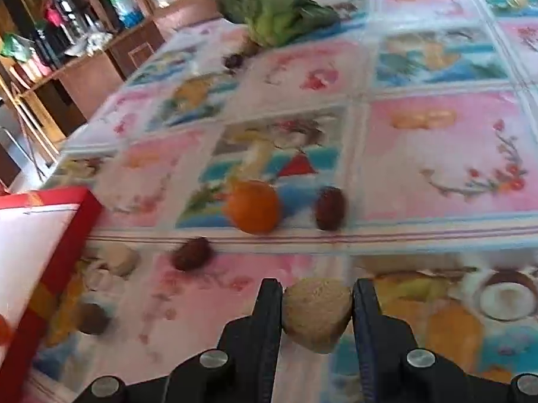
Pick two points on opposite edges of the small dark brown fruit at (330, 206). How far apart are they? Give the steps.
True size ≈ 2.8 cm
Opposite edges: (330, 186), (330, 231)
Size in pixels = 231 − 186 = 45 px
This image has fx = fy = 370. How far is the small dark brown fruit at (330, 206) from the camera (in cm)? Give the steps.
Distance from the camera = focal length × true size ÷ size in pixels = 370 × 2.8 ÷ 45 = 23.0 cm
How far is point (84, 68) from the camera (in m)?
1.361
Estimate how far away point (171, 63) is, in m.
0.576
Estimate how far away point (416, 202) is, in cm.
22.1
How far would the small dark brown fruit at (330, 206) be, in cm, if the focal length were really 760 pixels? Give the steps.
Distance from the camera = focal length × true size ÷ size in pixels = 760 × 2.8 ÷ 45 = 47.3 cm
